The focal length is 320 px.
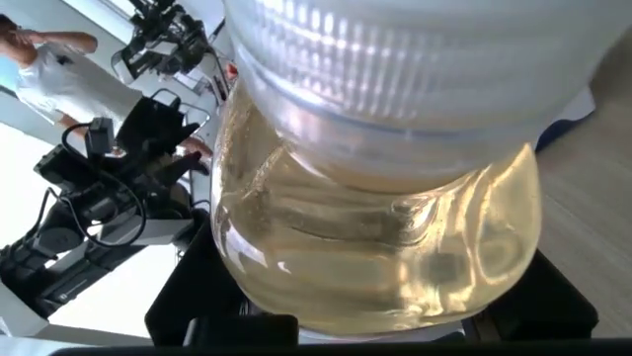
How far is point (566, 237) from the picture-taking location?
0.353m

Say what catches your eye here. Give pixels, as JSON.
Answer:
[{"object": "bottle", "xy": [375, 218]}]

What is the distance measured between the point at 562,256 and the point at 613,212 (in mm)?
68

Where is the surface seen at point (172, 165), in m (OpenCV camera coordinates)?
(-0.236, -0.018, 0.526)

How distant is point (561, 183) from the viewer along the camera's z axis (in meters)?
0.384

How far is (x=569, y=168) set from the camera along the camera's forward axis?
386 millimetres

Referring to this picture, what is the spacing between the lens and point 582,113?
0.359 meters

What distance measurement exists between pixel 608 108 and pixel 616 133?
1.53 inches

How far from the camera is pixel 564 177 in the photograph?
38.5 cm

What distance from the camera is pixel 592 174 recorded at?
14.49 inches

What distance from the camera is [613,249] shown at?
32.3cm

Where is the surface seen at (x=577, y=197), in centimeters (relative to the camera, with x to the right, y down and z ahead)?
(29.4, 2.4, 36.6)

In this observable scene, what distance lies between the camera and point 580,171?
1.237 ft
